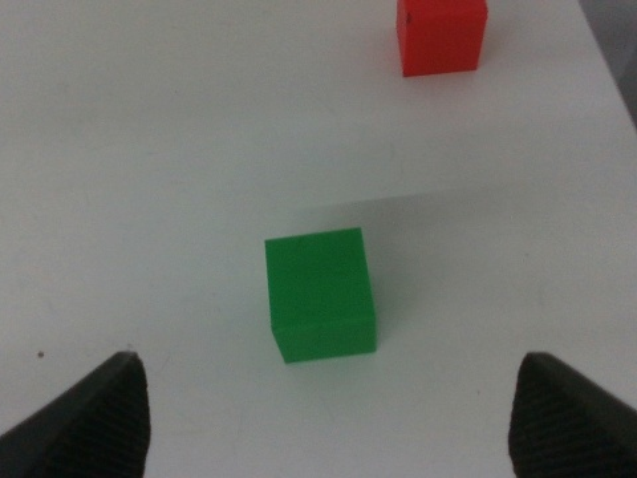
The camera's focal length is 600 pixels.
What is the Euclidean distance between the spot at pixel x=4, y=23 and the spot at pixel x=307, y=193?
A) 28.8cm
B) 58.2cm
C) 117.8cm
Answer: A
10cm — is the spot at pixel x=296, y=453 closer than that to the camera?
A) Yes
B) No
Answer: B
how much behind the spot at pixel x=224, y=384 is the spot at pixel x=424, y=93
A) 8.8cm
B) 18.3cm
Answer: A
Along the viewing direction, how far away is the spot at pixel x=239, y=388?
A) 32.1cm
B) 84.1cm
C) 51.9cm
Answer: A
